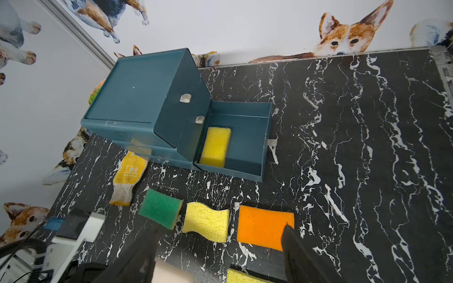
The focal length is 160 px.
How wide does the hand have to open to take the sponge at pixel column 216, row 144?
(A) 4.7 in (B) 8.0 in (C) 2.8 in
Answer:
C
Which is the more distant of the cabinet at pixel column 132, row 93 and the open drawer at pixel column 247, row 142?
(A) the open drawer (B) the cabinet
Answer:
A
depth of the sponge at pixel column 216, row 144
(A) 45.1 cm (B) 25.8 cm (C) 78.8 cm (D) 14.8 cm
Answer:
A
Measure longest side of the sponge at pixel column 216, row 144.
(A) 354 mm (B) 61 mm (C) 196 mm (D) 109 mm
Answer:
D
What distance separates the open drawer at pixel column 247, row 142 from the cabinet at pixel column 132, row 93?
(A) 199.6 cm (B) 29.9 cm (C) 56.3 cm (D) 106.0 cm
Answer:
B
